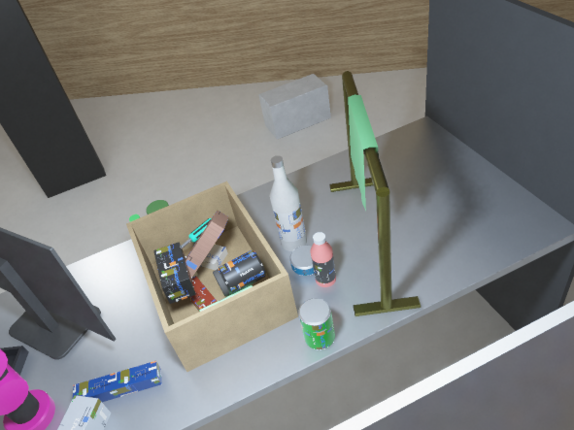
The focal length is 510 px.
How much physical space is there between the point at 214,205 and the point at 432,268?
0.620m

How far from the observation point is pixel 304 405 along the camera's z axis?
176.0 centimetres

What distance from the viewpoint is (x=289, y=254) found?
1.439m

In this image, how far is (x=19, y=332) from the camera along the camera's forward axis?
137.1 cm

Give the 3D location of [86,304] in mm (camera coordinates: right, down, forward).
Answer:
(-441, 197, 1119)

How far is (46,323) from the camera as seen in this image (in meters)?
1.326

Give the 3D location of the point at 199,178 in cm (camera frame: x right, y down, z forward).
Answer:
(-47.2, -19.9, 275.5)

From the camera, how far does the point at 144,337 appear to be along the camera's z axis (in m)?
1.311

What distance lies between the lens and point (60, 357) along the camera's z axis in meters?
1.296

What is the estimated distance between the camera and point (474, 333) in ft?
6.100

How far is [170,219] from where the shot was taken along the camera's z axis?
1423 millimetres

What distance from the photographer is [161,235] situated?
1441 mm

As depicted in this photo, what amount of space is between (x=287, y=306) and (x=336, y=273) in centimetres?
19.3

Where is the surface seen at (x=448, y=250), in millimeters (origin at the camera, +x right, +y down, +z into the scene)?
(425, 95, 1365)

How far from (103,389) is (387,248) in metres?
0.723

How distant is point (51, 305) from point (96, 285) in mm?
203

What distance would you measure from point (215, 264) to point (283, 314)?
27.5cm
